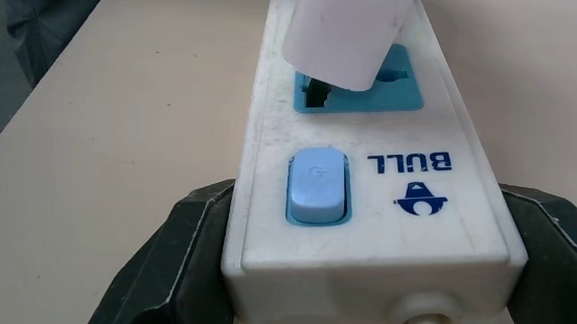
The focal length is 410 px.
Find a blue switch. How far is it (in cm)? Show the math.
Location: (317, 180)
Opposite edges: (289, 186), (345, 186)
Apparent span = 345 - 289 = 56 px
Physical span: about 1.1 cm
Depth = focal length * physical span / apparent span = 410 * 1.1 / 56 = 8.1 cm
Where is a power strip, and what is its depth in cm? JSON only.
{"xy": [425, 243], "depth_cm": 7.3}
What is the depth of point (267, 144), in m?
0.09
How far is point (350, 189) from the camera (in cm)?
8.2
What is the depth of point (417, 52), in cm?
12.0
